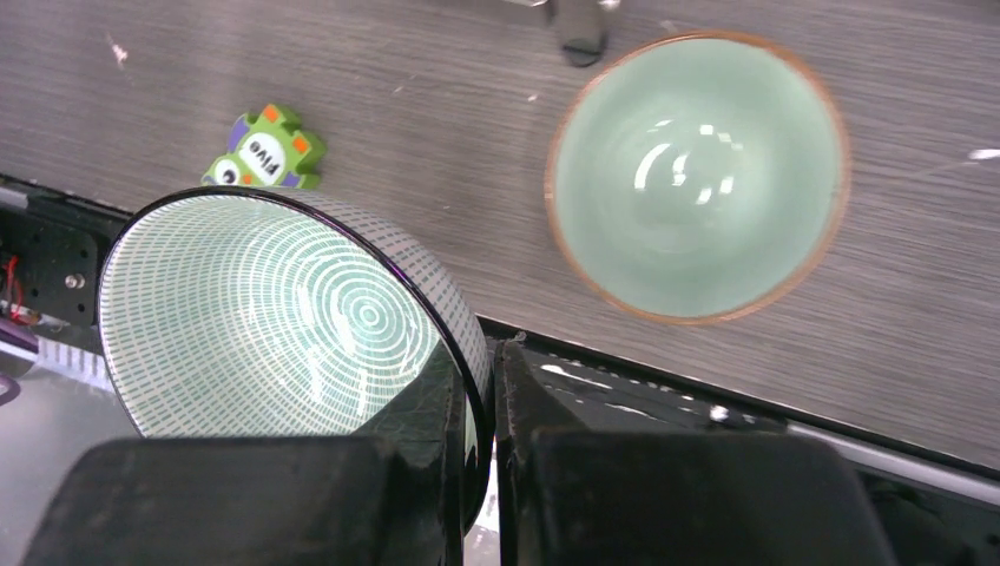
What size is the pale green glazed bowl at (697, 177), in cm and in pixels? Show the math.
Actual size ≈ 11.8 cm
Edge pixels: (634, 52), (761, 306)
Size in the image = √((761 − 634)² + (306 − 52)²) = 284 px
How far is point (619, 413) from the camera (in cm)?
30.0
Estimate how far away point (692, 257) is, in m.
0.248
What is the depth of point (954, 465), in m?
0.271
